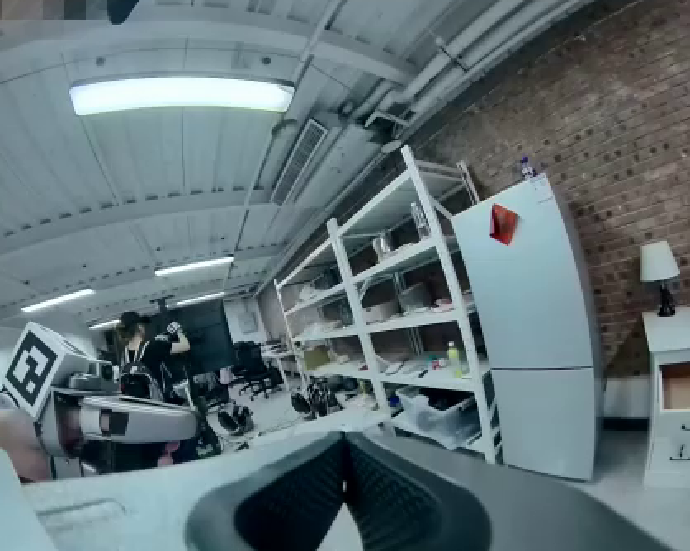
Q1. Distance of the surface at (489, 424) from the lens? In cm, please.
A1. 115.5 centimeters.

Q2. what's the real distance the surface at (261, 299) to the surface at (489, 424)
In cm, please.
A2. 553.4 centimeters.

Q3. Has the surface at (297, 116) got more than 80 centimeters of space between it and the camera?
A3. Yes.

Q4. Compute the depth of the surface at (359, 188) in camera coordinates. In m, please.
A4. 2.765 meters.

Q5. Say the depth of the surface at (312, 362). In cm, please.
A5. 310.7 centimeters.

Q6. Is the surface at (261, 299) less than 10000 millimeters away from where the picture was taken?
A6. Yes.

